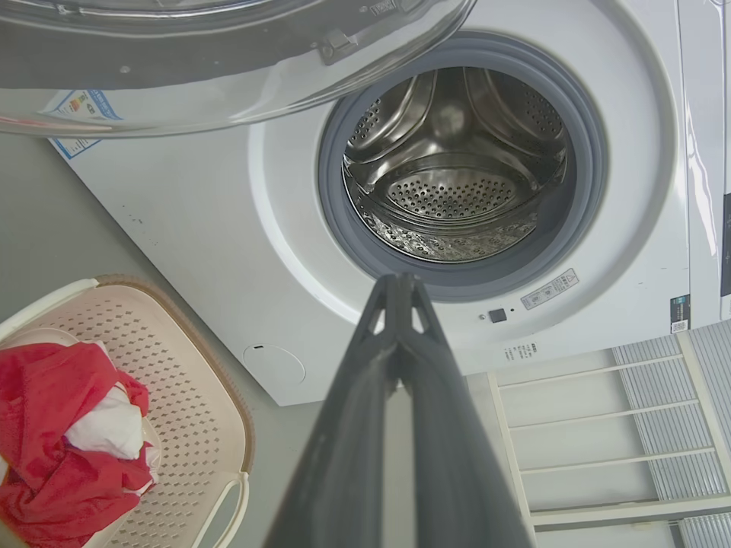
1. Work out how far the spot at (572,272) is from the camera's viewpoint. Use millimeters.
That's 481 mm.
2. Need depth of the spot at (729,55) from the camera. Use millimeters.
Looks like 303 mm.
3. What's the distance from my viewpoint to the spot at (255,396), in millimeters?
It's about 742 mm away.
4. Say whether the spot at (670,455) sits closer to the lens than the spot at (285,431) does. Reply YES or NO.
NO
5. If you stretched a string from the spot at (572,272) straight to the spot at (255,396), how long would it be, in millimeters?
Somewhere around 601 mm.
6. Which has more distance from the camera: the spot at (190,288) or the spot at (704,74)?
Looks like the spot at (190,288).
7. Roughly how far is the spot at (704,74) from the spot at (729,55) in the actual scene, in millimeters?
Roughly 27 mm.
